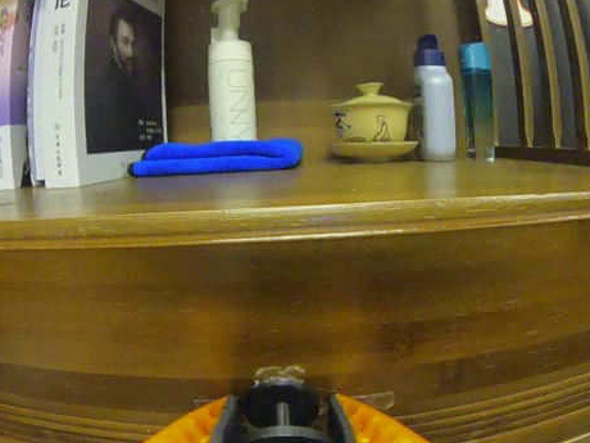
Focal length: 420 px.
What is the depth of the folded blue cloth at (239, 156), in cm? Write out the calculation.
Real span ≈ 13.8 cm
Edge pixels: (138, 161), (301, 153)
Span in pixels = √((301 − 138)² + (161 − 153)²) = 163 px
Distance from the camera = focal length × real span / span in pixels = 420 × 13.8 / 163 = 35.6 cm
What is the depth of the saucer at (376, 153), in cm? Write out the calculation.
Real span ≈ 7.5 cm
Edge pixels: (332, 151), (413, 150)
Span in pixels = √((413 − 332)² + (151 − 150)²) = 81 px
Distance from the camera = focal length × real span / span in pixels = 420 × 7.5 / 81 = 38.9 cm
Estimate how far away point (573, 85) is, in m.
0.284
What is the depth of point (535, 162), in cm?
33.8
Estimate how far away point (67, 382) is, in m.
0.145
